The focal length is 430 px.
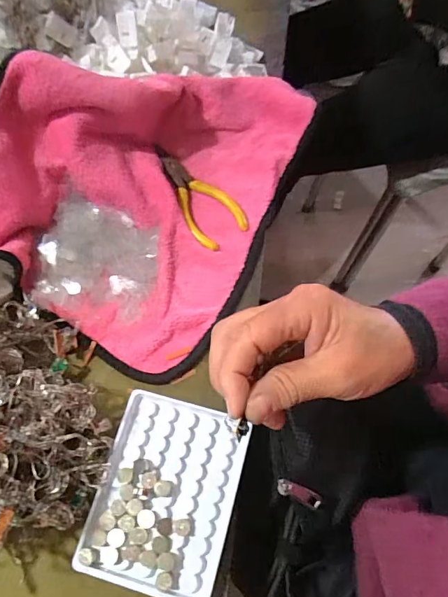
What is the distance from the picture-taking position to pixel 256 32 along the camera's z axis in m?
0.537

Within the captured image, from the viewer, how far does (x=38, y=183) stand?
0.366m

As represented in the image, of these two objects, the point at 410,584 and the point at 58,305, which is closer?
the point at 410,584

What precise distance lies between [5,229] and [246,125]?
261 millimetres

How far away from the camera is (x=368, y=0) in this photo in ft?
2.734

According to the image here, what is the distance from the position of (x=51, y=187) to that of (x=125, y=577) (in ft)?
1.009

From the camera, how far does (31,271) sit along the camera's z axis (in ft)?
1.209

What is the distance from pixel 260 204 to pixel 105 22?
222mm

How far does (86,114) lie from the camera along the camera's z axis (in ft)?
1.227

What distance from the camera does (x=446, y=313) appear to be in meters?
0.283

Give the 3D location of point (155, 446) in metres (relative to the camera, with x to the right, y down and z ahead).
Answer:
(-0.052, 0.113, 0.306)

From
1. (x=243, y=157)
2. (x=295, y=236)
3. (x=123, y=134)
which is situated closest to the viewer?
(x=123, y=134)

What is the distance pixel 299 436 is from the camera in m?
0.339

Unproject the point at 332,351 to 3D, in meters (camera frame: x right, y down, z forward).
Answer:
(0.062, 0.034, 0.253)

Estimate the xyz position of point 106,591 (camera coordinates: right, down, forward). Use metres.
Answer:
(-0.081, 0.202, 0.268)

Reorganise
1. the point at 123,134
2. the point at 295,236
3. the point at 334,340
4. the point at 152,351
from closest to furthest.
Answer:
the point at 334,340 < the point at 152,351 < the point at 123,134 < the point at 295,236

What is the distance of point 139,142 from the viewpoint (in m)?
0.421

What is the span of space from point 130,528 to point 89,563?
35 millimetres

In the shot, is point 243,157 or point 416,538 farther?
point 243,157

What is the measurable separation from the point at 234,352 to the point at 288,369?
1.43 inches

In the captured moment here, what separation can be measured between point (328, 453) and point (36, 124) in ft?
1.193

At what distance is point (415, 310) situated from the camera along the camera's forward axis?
28.0 cm

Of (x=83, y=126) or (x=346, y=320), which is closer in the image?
(x=346, y=320)
